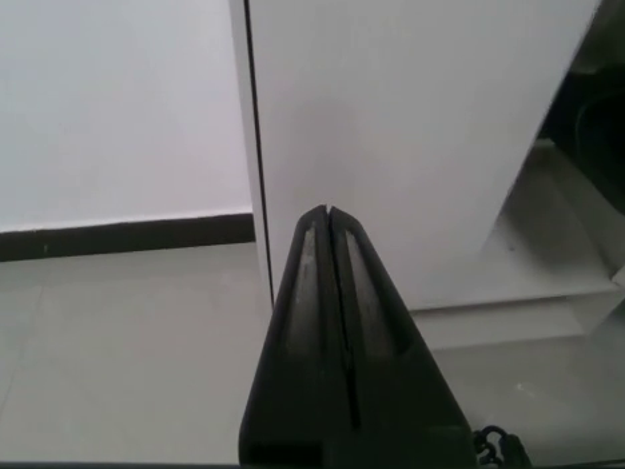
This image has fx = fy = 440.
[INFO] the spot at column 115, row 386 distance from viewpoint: 19.3 inches
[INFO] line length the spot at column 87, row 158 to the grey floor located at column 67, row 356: 9.5 inches
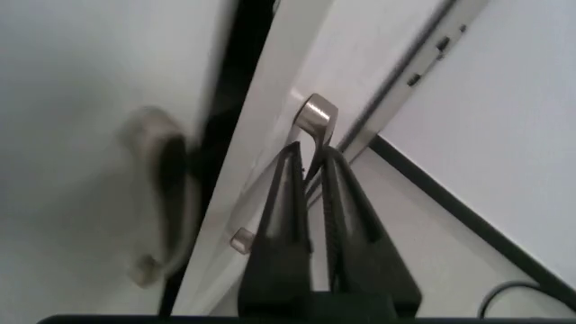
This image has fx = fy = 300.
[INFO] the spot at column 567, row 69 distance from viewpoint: 21.5 inches
